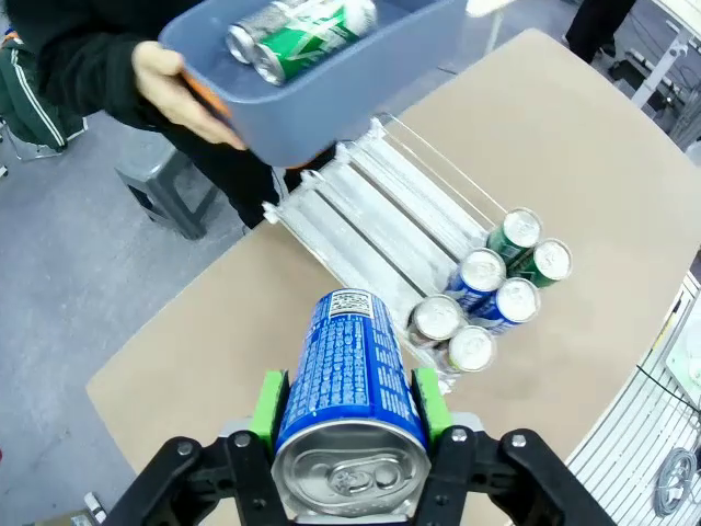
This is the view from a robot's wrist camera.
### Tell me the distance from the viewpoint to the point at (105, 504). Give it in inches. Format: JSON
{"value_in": 48.3}

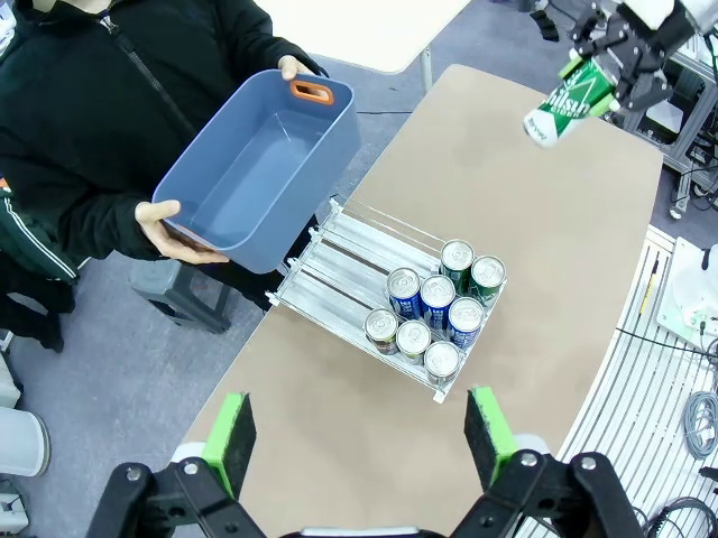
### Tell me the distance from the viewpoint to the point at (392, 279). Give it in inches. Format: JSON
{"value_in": 23.9}

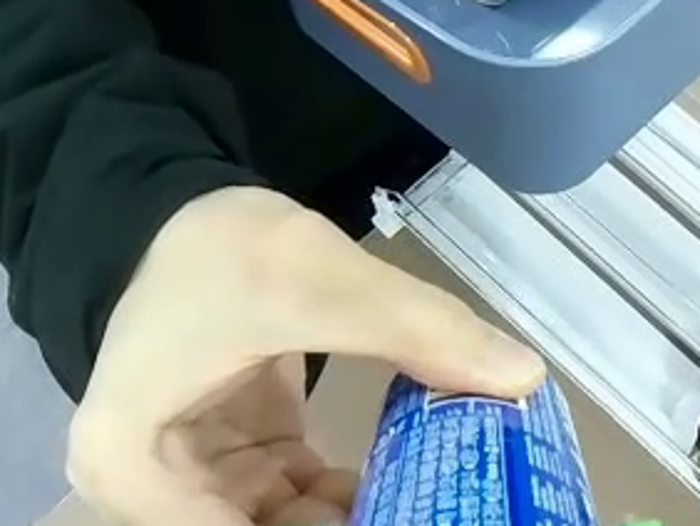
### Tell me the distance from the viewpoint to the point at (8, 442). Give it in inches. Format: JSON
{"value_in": 63.7}

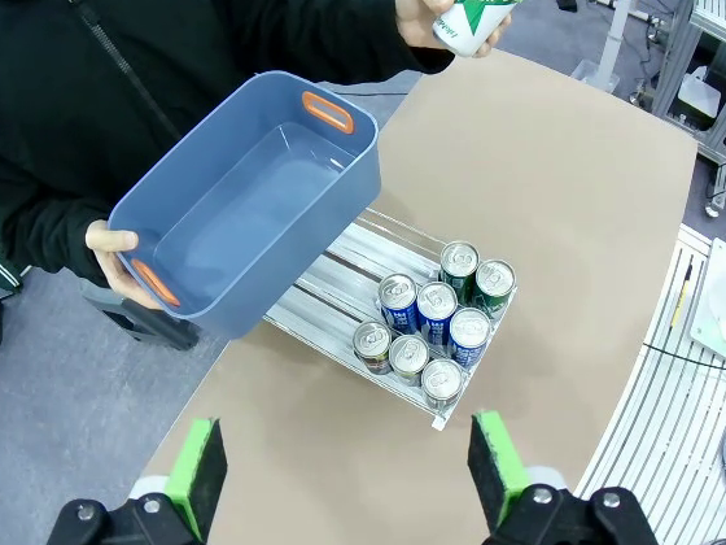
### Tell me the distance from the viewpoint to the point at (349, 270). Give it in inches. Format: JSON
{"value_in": 30.4}

